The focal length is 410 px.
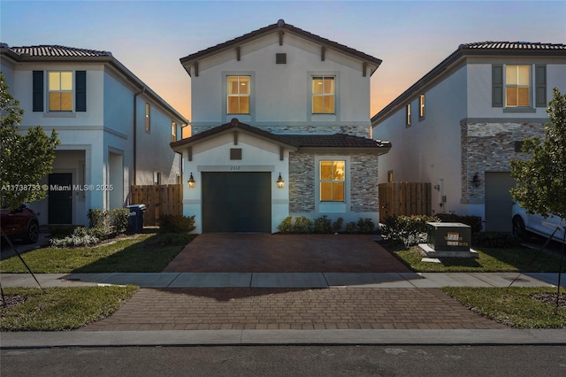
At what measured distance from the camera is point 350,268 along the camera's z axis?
34.9 ft

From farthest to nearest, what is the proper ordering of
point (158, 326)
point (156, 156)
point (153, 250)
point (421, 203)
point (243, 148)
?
1. point (156, 156)
2. point (421, 203)
3. point (243, 148)
4. point (153, 250)
5. point (158, 326)

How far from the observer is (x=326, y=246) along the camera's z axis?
44.2 feet

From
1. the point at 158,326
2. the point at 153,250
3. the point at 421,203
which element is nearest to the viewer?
the point at 158,326

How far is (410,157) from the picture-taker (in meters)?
23.5

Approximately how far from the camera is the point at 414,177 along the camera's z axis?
23.0m

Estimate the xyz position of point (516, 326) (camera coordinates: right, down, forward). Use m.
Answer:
(3.63, 2.14, 6.35)

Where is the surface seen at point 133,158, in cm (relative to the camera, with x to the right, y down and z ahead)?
(-767, -152, 2089)

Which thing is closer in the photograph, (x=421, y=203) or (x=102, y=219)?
(x=102, y=219)

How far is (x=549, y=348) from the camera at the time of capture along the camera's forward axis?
5605 mm

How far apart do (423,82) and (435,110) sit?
5.80 feet

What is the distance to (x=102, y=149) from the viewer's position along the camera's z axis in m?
17.0

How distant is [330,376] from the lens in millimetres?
4664

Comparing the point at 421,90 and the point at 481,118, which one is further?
the point at 421,90

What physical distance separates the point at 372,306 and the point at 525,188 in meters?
4.10

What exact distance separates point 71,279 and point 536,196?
399 inches

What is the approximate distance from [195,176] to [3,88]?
28.5 feet

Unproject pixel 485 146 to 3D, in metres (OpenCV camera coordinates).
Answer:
(8.29, -1.72, 16.67)

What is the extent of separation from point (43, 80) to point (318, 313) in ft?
51.6

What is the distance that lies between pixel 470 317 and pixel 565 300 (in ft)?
7.80

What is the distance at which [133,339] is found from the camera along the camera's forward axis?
19.1ft

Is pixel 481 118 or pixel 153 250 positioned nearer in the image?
pixel 153 250

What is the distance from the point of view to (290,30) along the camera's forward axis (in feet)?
59.6
